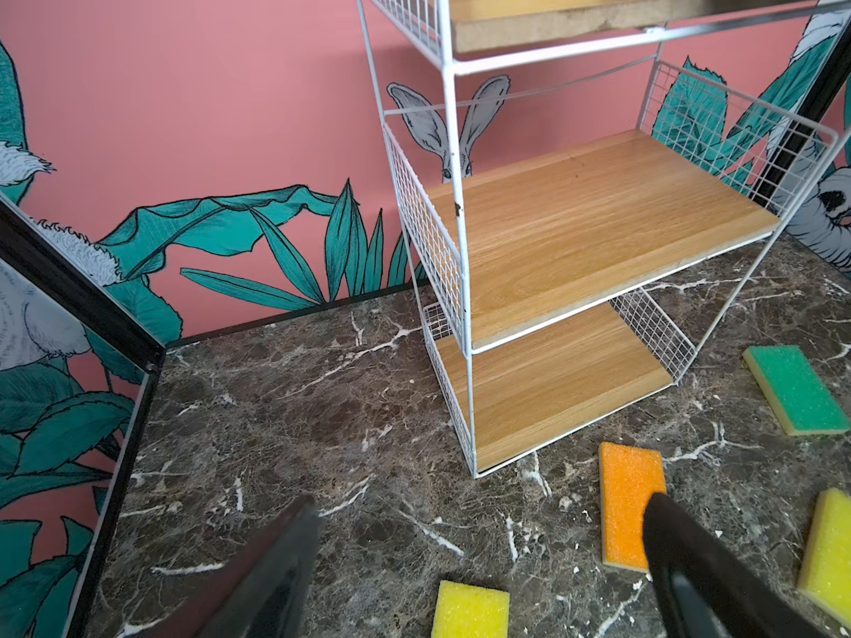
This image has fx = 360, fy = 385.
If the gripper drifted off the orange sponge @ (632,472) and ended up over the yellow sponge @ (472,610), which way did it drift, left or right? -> left
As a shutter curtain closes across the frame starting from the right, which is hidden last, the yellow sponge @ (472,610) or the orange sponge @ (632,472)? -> the yellow sponge
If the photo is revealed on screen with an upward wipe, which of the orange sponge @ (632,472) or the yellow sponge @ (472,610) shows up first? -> the yellow sponge
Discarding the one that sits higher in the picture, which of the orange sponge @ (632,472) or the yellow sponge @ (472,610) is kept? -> the yellow sponge
